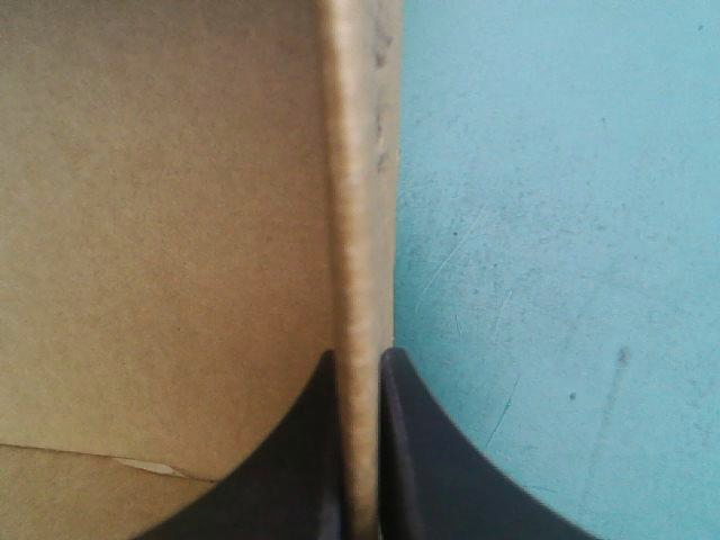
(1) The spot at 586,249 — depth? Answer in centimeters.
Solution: 34.0
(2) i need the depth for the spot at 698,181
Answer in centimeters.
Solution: 34.1
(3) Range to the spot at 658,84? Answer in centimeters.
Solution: 35.3
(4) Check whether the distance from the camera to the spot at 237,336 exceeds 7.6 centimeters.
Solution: yes
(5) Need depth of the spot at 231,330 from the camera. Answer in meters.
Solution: 0.181
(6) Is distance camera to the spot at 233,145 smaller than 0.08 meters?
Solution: no
